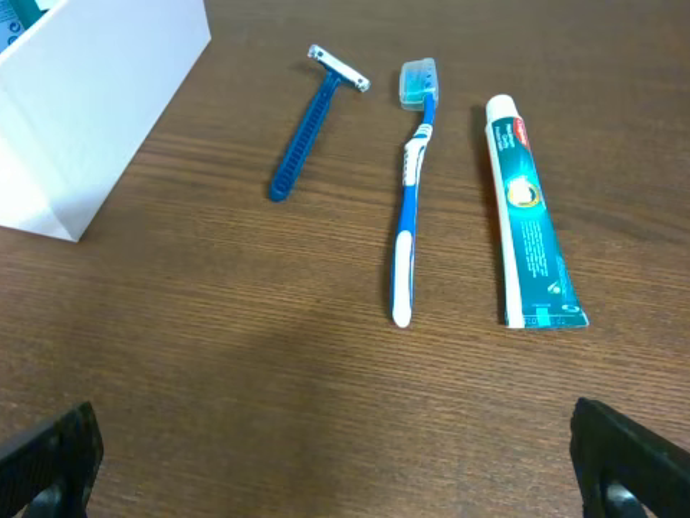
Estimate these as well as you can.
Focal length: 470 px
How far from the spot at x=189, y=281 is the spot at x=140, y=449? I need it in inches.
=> roughly 3.1 in
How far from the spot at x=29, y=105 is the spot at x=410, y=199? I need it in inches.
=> roughly 7.0 in
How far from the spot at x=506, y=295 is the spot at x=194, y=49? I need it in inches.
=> roughly 10.2 in
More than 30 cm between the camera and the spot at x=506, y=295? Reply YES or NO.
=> NO
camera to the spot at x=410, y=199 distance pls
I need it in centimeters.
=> roughly 24.5 cm
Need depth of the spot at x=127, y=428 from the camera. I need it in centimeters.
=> roughly 18.5 cm
